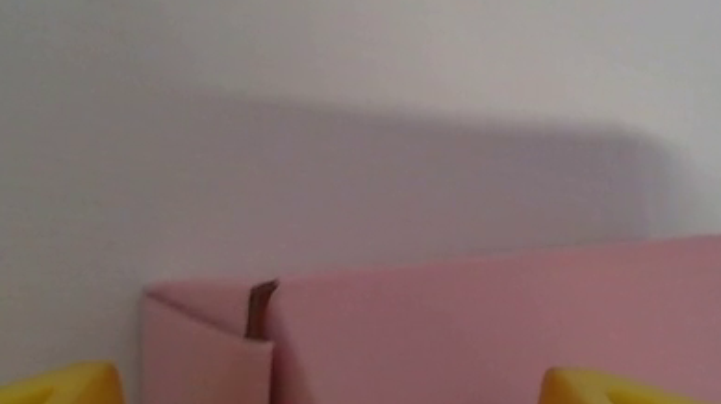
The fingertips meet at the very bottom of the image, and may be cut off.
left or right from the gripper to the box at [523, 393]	right
